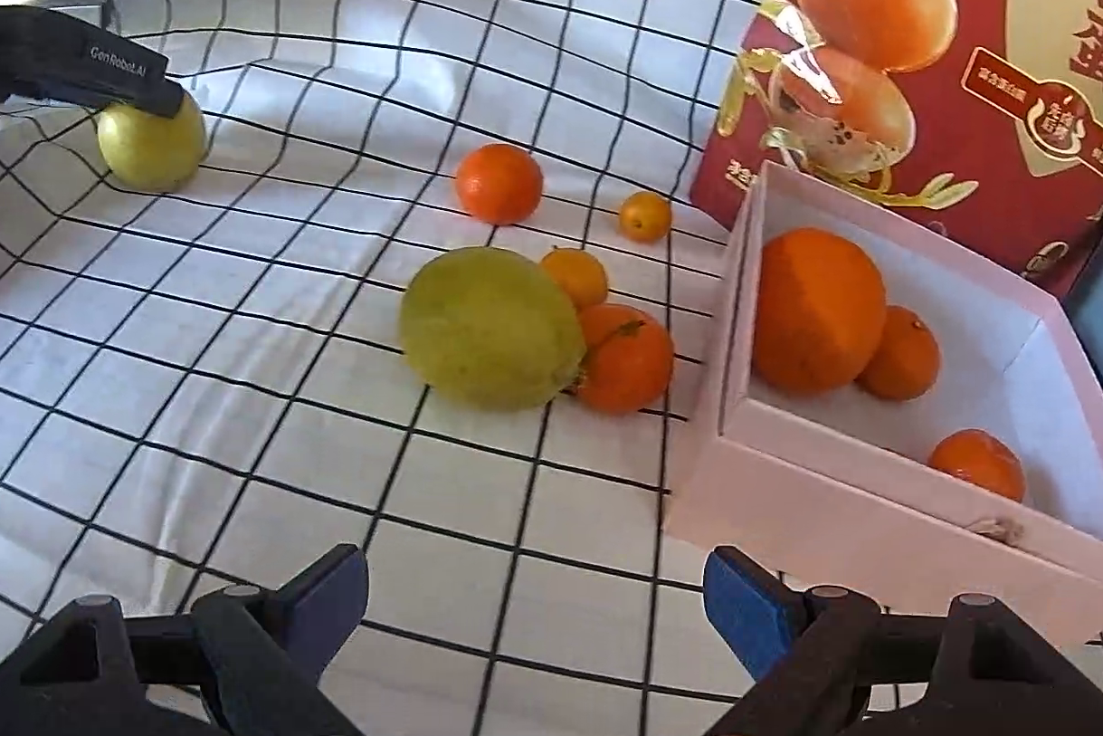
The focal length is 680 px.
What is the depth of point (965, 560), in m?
0.20
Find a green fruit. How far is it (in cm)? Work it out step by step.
Position in the image: (488, 328)
Endpoints: (404, 296), (580, 362)
Apparent span = √((580 − 404)² + (362 − 296)²) = 188 px
Real span ≈ 6.7 cm
Distance = focal length × real span ÷ apparent span = 680 × 6.7 ÷ 188 = 24.2 cm
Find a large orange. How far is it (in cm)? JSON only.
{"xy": [820, 294], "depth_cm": 26.1}
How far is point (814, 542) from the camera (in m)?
0.21
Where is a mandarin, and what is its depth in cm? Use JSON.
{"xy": [905, 364], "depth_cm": 29.0}
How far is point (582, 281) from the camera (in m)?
0.29
